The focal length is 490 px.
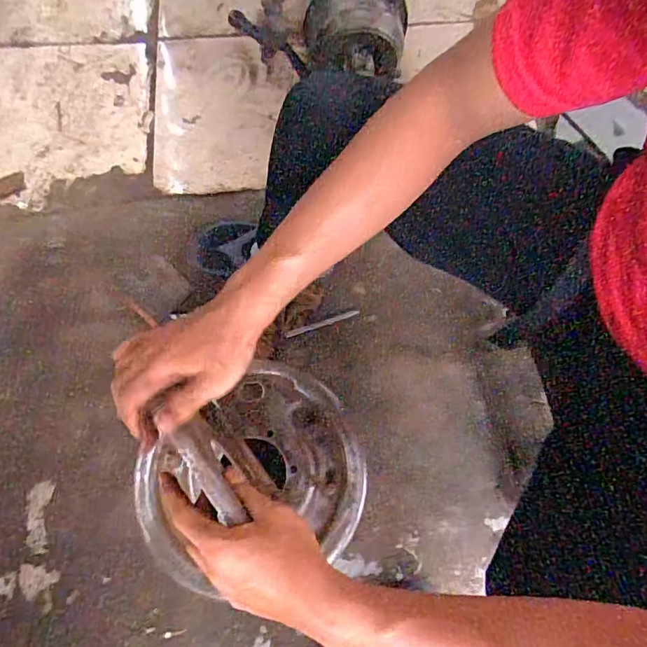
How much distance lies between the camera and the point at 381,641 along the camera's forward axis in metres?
0.307

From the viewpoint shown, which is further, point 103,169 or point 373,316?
point 103,169

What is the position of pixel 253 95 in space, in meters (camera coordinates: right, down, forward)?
(-0.147, -0.477, 1.016)

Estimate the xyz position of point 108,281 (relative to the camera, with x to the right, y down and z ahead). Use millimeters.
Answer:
(-393, -76, 887)

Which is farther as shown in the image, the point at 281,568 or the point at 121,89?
the point at 121,89

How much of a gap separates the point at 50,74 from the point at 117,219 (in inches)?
16.99

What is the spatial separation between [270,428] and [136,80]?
2.770 feet

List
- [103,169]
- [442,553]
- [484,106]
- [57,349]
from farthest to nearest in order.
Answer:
1. [103,169]
2. [57,349]
3. [442,553]
4. [484,106]

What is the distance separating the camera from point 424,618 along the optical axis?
304 millimetres

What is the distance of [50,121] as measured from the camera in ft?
3.332

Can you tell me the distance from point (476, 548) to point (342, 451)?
0.306 meters

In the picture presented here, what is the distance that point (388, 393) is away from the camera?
85.5cm

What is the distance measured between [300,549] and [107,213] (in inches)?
31.54

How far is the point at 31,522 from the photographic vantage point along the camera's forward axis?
2.567ft

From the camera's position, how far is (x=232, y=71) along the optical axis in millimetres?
1050

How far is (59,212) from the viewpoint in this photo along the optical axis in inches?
37.94

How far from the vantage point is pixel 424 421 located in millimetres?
837

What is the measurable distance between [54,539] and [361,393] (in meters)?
0.551

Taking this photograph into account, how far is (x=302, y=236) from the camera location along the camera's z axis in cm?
39.8

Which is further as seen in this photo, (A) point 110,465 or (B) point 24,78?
(B) point 24,78

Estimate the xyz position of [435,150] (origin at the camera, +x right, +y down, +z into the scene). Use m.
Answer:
(0.090, -0.139, 0.391)

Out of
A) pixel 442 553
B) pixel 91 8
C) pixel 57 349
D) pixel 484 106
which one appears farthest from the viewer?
pixel 91 8

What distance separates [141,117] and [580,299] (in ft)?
3.068
